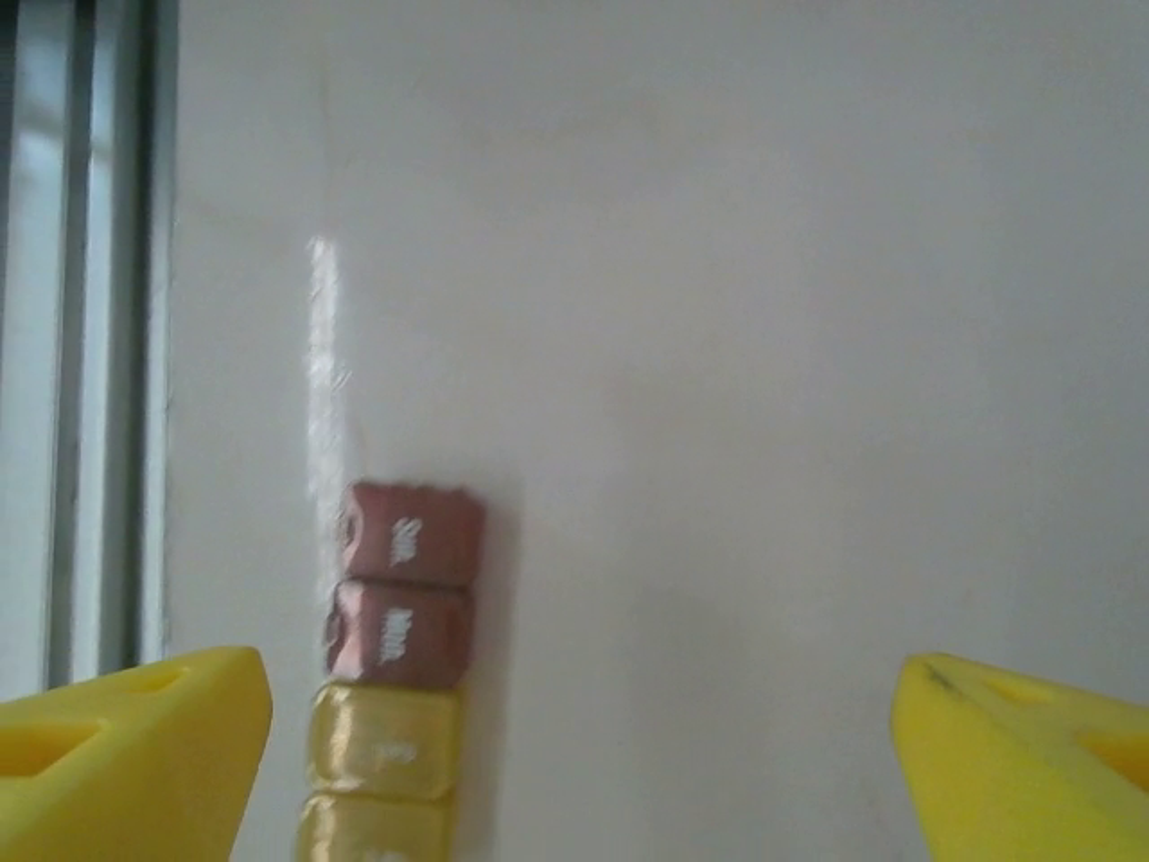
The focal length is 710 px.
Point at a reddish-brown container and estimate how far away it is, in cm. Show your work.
Pixel: (417, 534)
Endpoints: (344, 527), (479, 540)
Size in the image = √((479 - 344)² + (540 - 527)²) = 136 px
Real size ≈ 4.0 cm
Depth = focal length × real size / size in the image = 710 × 4.0 / 136 = 20.9 cm
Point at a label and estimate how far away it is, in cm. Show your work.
Pixel: (397, 624)
Endpoints: (392, 659), (399, 608)
Size in the image = √((399 - 392)² + (659 - 608)²) = 51 px
Real size ≈ 1.4 cm
Depth = focal length × real size / size in the image = 710 × 1.4 / 51 = 19.5 cm
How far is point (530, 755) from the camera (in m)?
0.212
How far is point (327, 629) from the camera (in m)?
0.205
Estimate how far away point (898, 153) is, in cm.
23.0
